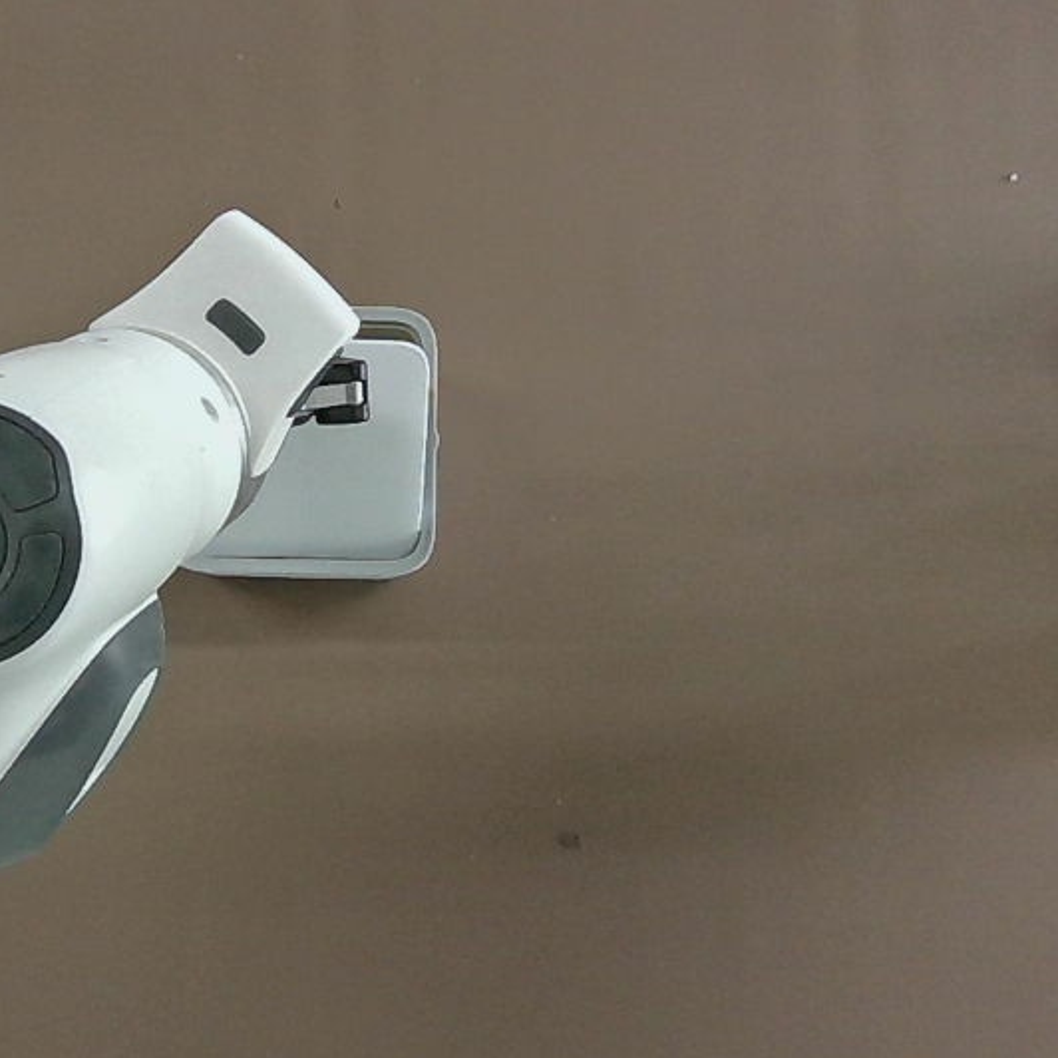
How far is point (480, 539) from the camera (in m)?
0.875
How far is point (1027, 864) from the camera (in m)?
0.851
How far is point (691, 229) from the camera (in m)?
0.900
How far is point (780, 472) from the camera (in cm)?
88.6
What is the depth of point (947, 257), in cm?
89.8
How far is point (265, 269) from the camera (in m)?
0.513
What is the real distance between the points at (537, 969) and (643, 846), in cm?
10.0
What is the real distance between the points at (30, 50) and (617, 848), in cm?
64.8
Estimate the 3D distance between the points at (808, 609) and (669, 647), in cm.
9.6
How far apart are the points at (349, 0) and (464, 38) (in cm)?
8.2
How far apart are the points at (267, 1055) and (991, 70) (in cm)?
79.6
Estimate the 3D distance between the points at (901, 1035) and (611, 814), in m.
0.219
